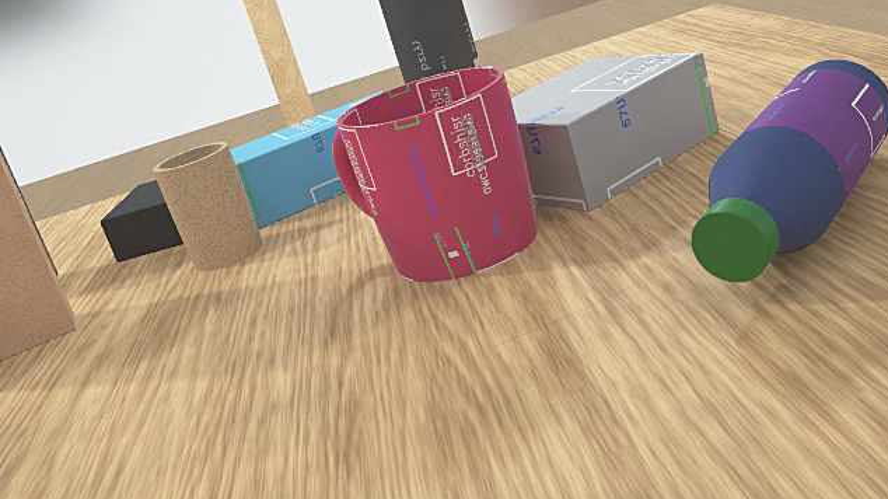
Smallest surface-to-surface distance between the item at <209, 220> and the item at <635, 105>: 15 cm
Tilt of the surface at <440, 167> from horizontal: 88°
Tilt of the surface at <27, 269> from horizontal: 90°
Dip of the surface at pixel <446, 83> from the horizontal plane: 89°
